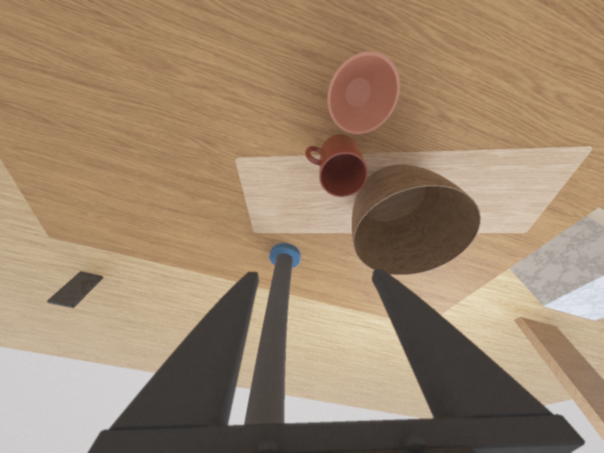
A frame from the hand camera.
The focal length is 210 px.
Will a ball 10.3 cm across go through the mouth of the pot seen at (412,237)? yes
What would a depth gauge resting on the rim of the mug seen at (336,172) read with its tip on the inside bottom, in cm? 10.1 cm
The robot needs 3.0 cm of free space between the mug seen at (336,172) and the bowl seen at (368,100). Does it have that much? no
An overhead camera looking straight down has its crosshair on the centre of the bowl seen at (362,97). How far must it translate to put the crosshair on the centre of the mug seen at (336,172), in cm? 10.7 cm
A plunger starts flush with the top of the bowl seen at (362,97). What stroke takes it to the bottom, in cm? 5.1 cm
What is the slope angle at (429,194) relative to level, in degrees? 69 deg
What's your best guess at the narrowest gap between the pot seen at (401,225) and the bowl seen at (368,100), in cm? 7.8 cm
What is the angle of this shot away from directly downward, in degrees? 39 deg
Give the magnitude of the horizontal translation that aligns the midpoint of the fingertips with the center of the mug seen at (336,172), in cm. 7.2 cm
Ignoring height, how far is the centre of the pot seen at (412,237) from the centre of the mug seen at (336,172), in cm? 15.6 cm
